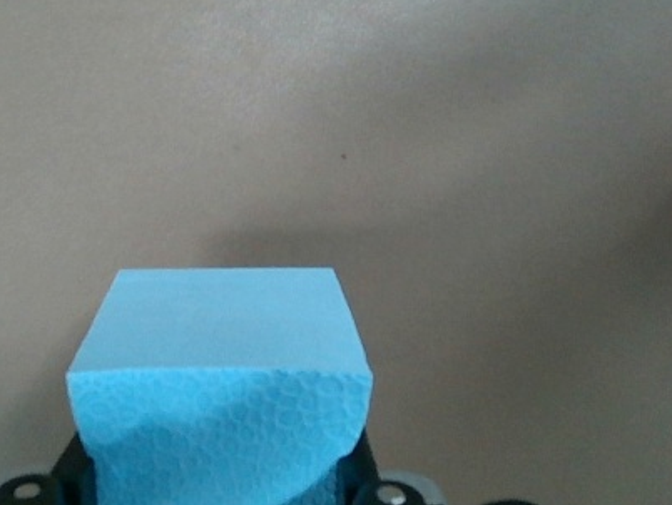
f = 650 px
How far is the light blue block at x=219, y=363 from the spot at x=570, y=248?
The distance from the light blue block at x=219, y=363 to the spot at x=570, y=248 is 18.5 centimeters.
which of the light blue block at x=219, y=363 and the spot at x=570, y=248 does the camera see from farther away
Of the light blue block at x=219, y=363 and the spot at x=570, y=248, the one with the larger depth is the spot at x=570, y=248.
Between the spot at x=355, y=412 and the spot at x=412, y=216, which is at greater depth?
Comparing the spot at x=412, y=216 and the spot at x=355, y=412, the more distant object is the spot at x=412, y=216.
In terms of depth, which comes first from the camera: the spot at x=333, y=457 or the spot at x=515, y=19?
Of the spot at x=333, y=457 and the spot at x=515, y=19, the shallower in depth is the spot at x=333, y=457.
